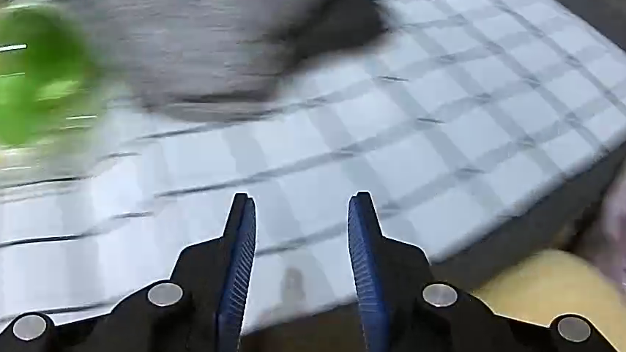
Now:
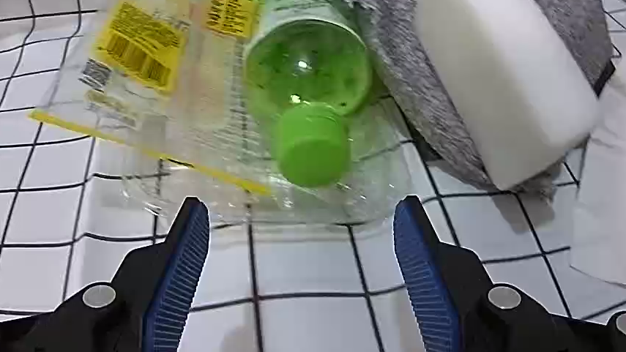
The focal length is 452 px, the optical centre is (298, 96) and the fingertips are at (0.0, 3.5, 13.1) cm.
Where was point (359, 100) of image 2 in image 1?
[87, 69]
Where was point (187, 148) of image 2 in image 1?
out of view
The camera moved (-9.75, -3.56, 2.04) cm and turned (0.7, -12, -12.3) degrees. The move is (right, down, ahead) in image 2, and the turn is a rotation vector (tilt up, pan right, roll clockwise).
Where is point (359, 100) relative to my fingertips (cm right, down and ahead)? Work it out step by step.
Match in image 1: (87, 69)
Lens distortion: too large to triangulate
Estimated depth ≈ 23.5 cm
Right of the camera = (x − centre x) × depth ÷ focal length = (359 − 298) × 23.5 ÷ 452 = 3.2 cm
Down from the camera = (y − centre y) × depth ÷ focal length = (100 − 96) × 23.5 ÷ 452 = 0.2 cm
Offset = (right, down, depth) − fingertips = (3.2, 0.2, 23.5) − (0.0, 3.5, 13.1) = (3.2, -3.3, 10.4) cm
Is that point where the fingertips would close? no
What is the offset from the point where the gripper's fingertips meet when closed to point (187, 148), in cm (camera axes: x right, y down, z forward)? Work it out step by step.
Match in image 1: out of view, so can't triangulate
Estimated depth ≈ 19.8 cm
Right of the camera = (x − centre x) × depth ÷ focal length = (187 − 298) × 19.8 ÷ 452 = -4.9 cm
Down from the camera = (y − centre y) × depth ÷ focal length = (148 − 96) × 19.8 ÷ 452 = 2.3 cm
Offset = (right, down, depth) − fingertips = (-4.9, 2.3, 19.8) − (0.0, 3.5, 13.1) = (-4.9, -1.2, 6.7) cm
Is that point where the fingertips would close? no
